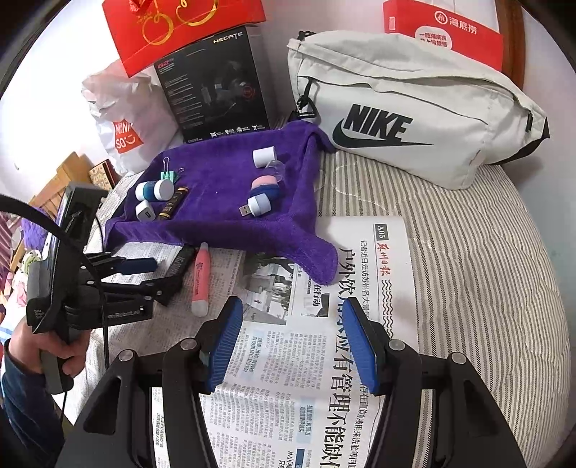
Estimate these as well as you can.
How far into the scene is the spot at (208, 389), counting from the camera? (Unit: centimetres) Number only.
6.2
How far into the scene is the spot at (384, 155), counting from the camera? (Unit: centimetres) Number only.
27.1
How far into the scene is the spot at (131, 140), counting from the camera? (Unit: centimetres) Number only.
34.2
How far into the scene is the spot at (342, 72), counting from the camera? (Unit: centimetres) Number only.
23.6
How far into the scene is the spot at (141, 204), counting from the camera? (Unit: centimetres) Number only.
29.2
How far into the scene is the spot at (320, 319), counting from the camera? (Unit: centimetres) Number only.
18.3
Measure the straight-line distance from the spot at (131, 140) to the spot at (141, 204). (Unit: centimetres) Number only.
19.7
